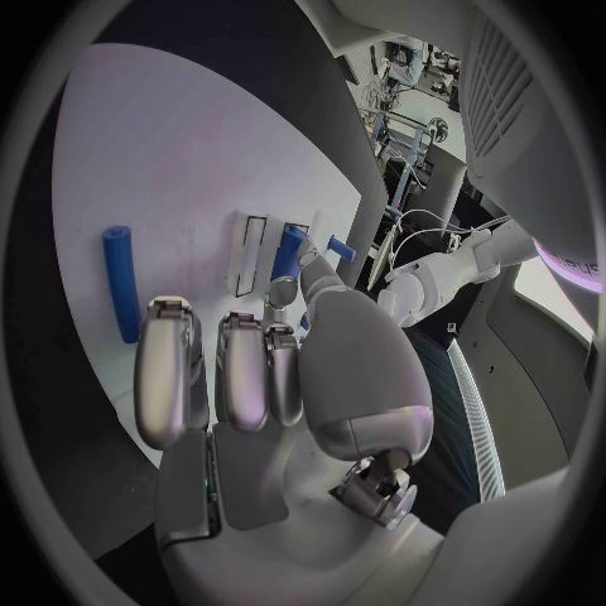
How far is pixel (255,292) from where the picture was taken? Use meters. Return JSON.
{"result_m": 0.152}
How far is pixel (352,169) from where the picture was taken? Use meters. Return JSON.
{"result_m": 0.236}
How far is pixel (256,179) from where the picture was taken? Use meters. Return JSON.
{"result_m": 0.114}
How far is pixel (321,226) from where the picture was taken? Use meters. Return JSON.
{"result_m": 0.214}
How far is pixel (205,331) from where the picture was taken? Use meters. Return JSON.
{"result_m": 0.134}
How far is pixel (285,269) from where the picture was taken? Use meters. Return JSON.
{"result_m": 0.152}
